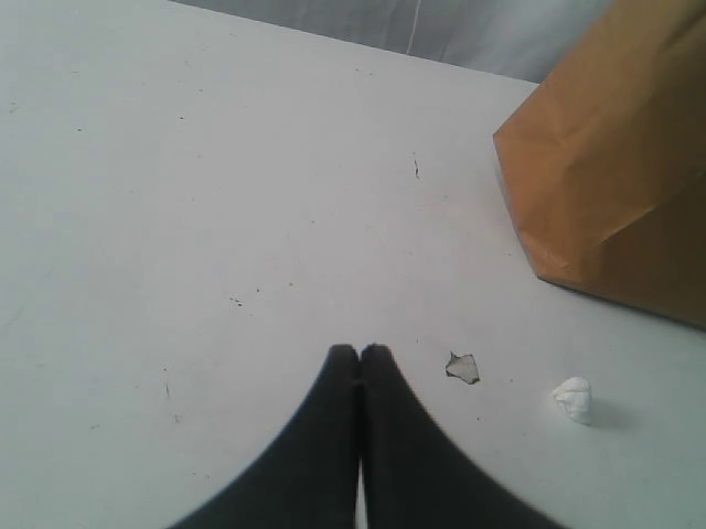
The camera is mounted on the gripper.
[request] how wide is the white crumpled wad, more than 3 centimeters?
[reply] No.
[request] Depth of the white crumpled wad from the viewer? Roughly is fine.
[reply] Approximately 30 centimeters.
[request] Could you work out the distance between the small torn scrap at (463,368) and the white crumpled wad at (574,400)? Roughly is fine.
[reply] Approximately 6 centimeters.
